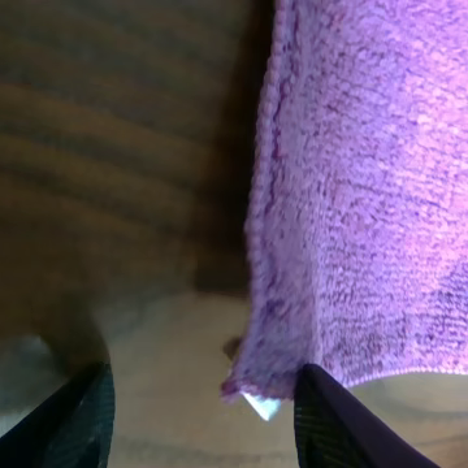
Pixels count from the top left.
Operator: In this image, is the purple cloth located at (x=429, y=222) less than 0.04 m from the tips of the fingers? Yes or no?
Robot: No.
